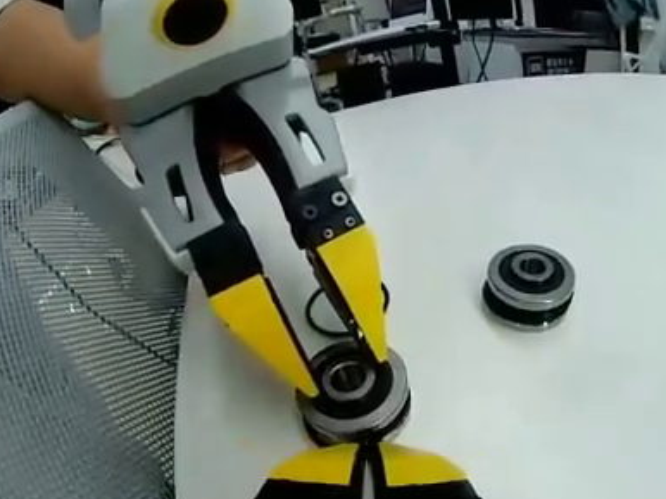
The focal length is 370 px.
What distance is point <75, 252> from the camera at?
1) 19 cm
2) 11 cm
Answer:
1
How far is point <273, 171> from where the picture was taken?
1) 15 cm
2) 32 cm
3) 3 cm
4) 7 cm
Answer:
1
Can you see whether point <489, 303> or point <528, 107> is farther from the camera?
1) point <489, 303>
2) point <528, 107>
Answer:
2
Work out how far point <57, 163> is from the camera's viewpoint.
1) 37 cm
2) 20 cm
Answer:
2
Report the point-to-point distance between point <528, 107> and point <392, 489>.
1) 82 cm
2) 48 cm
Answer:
2
